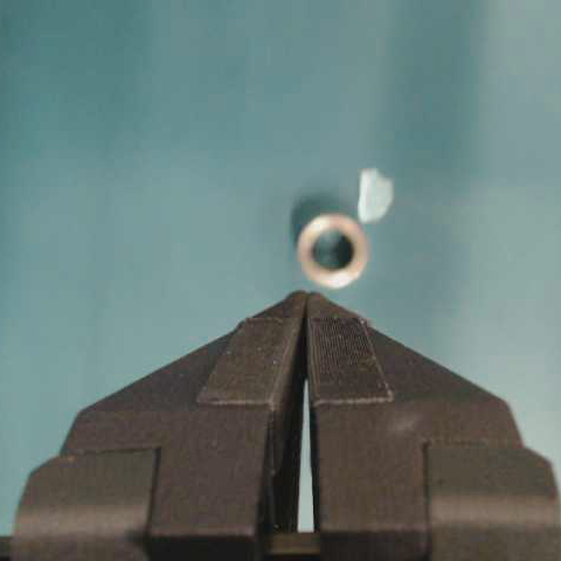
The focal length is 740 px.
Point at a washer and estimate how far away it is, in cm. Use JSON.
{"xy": [333, 248], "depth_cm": 26.4}
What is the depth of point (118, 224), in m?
0.261
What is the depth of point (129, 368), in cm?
26.8
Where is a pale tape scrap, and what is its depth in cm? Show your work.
Position in the image: (374, 195)
Endpoints: (376, 168), (376, 220)
Size in the image = 220 − 168 = 52 px
Actual size ≈ 1.8 cm
Distance from the camera = focal length × actual size ÷ size in the image = 740 × 1.8 ÷ 52 = 25.6 cm
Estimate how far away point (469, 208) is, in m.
0.264
